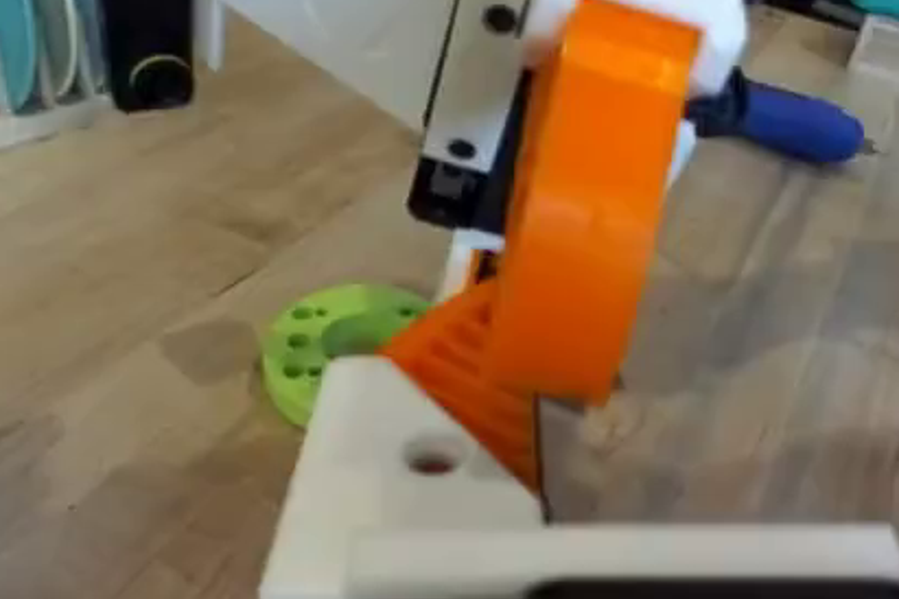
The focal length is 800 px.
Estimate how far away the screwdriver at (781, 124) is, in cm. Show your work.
Actual span: about 4.6 cm
Edges: (776, 149), (789, 92)
Apparent span = sqrt((789 - 776)^2 + (149 - 92)^2) = 58 px
Depth = focal length * actual span / apparent span = 800 * 4.6 / 58 = 63.4 cm
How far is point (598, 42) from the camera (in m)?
0.11
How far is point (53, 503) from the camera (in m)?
0.31
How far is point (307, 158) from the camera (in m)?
0.54
